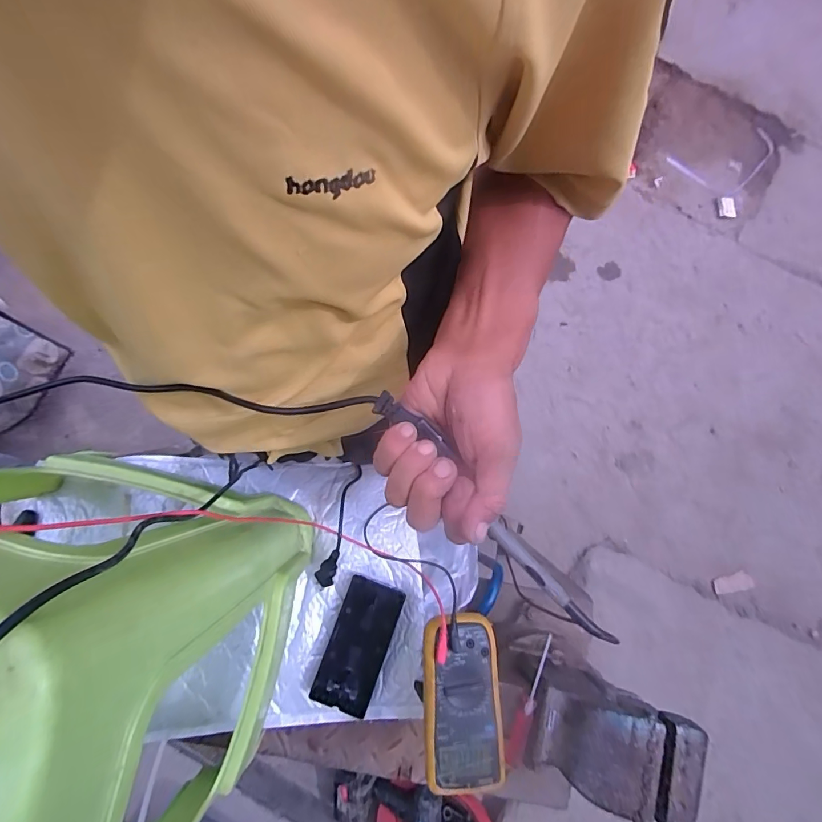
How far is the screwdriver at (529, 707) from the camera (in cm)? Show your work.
Opposite edges: (548, 634), (515, 769)
True size parallel to the image plane ≈ 16.3 cm
Size in pixels = √((548 - 515)² + (769 - 634)²) = 139 px
Focal length ≈ 450 px
Distance from the camera = focal length · true size / size in pixels = 450 · 16.3 / 139 = 52.8 cm
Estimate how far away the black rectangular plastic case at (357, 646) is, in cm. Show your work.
Opposite edges: (379, 582), (335, 707)
True size parallel to the image plane ≈ 18.2 cm
Size in pixels = √((379 - 335)² + (707 - 582)²) = 133 px
Distance from the camera = focal length · true size / size in pixels = 450 · 18.2 / 133 = 61.6 cm
